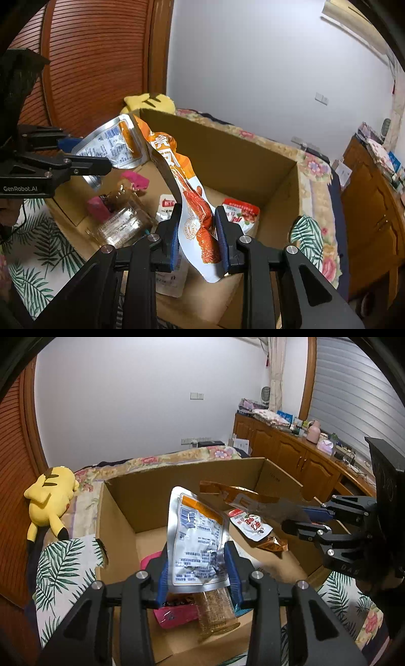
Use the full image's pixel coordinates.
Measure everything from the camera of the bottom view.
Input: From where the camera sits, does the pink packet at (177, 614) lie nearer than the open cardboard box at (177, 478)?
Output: Yep
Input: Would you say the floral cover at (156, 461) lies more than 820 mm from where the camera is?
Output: Yep
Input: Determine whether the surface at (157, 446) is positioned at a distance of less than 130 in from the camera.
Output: Yep
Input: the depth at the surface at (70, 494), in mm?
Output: I'd estimate 643 mm.
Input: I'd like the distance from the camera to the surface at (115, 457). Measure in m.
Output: About 1.638 m from the camera.
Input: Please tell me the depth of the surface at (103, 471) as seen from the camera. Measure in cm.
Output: 90.3 cm from the camera.
